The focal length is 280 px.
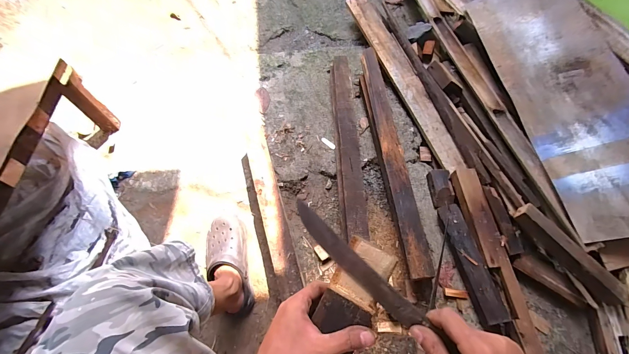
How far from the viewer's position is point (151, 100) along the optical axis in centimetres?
119.2

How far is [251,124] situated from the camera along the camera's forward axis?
105.3cm

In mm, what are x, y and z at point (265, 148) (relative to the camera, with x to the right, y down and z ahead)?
(-153, -90, 894)

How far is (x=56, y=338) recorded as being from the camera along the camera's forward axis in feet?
0.99

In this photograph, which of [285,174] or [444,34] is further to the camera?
[444,34]

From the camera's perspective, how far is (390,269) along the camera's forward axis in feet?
1.08

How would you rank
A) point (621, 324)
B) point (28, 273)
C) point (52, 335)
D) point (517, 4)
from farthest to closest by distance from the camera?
point (517, 4)
point (28, 273)
point (621, 324)
point (52, 335)

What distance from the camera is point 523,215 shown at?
0.74 m

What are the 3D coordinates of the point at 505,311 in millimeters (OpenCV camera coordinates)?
(476, 334, 709)

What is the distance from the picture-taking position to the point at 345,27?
1309mm

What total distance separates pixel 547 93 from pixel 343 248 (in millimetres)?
958

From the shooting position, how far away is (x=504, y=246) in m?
0.77

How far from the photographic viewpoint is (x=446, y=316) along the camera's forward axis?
0.29 m

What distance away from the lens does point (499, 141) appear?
91.6cm

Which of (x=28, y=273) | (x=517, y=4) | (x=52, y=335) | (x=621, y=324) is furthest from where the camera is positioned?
(x=517, y=4)

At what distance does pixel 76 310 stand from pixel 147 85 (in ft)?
3.75

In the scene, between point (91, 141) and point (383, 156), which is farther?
point (91, 141)

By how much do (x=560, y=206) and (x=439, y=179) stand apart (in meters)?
0.32

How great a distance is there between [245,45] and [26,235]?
103.5 centimetres

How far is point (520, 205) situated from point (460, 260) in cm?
23.7

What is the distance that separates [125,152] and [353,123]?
2.714 ft

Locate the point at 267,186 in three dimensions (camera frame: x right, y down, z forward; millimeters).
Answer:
(-140, 29, 846)

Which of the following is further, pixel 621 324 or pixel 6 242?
pixel 6 242
